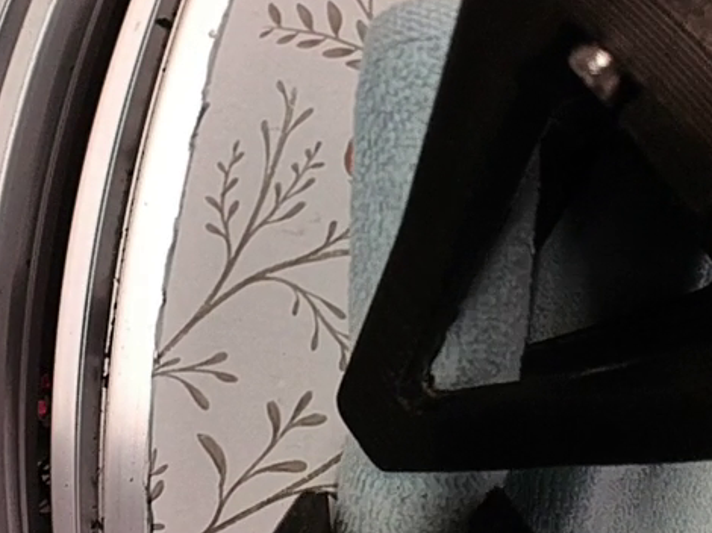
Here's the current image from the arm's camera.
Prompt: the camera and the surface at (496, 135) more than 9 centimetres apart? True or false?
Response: False

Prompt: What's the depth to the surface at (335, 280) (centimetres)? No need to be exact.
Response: About 11 centimetres

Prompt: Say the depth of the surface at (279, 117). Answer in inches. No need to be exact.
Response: About 4 inches

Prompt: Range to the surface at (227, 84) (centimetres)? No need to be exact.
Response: About 11 centimetres

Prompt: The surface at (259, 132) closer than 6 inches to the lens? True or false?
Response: True

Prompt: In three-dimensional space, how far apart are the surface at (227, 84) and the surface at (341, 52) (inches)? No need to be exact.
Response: About 1 inch

